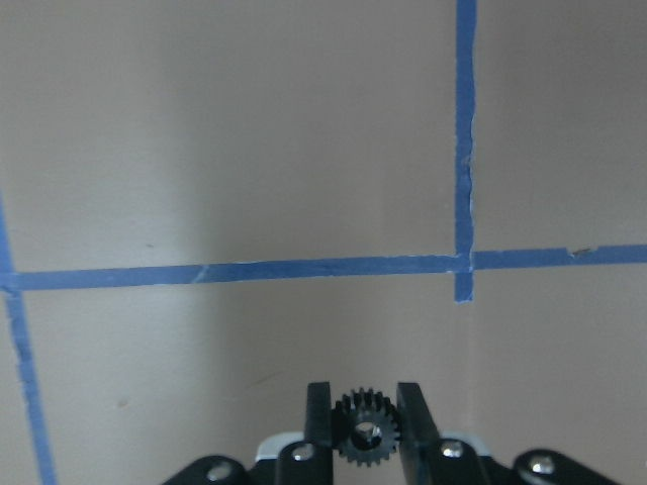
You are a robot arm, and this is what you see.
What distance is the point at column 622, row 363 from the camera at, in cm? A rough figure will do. 26 cm
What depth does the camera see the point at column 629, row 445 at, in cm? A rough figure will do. 27 cm
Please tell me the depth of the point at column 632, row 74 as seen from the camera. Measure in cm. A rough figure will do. 23 cm
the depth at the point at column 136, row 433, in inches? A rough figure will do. 11 in
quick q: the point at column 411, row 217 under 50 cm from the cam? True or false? true
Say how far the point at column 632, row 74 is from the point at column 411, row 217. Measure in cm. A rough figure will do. 13 cm
